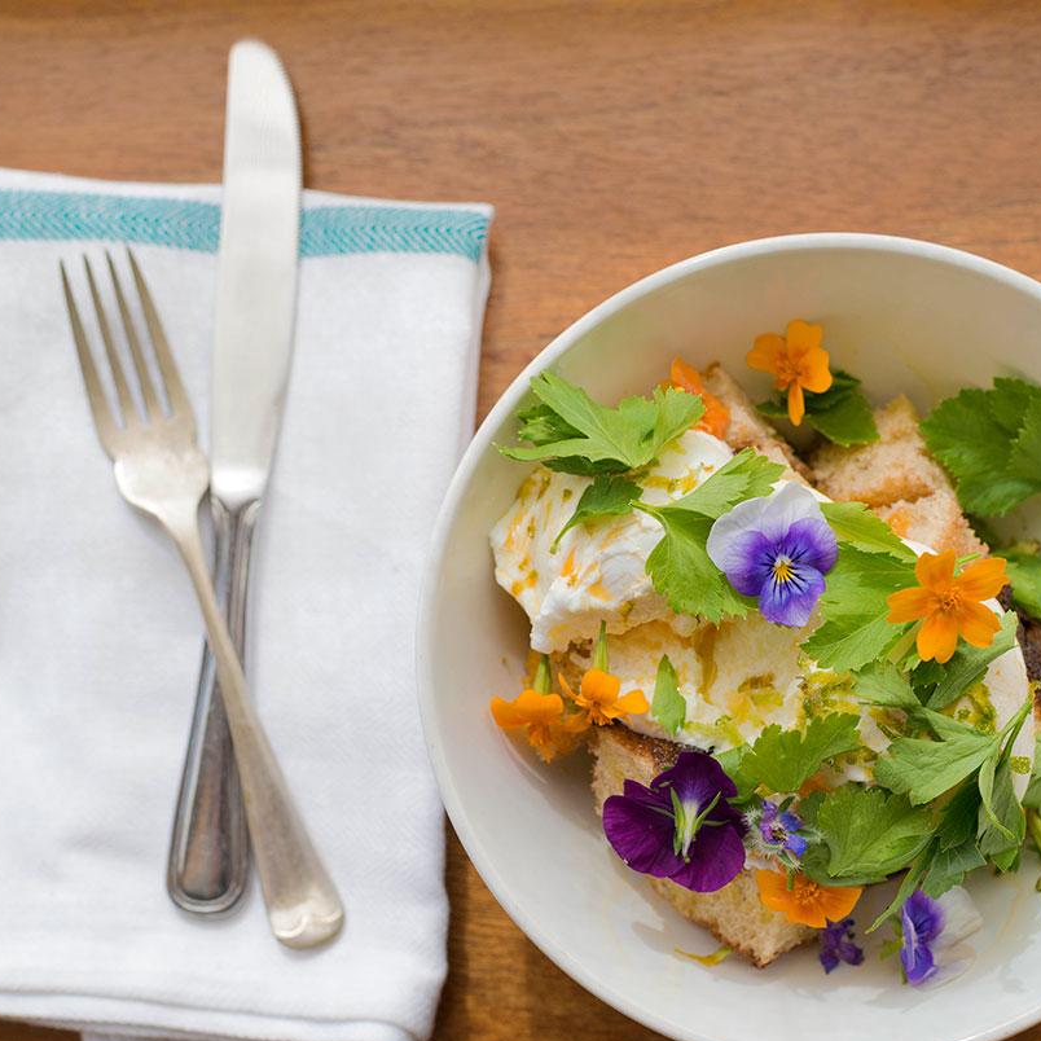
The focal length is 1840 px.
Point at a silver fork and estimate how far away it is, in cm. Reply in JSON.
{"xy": [176, 499], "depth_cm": 49.9}
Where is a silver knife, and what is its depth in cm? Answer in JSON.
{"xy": [242, 439], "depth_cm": 49.9}
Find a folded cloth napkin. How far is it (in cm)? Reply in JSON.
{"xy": [124, 644], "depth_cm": 50.5}
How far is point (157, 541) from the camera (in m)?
0.505
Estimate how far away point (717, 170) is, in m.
0.511
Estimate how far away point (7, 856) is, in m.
0.503
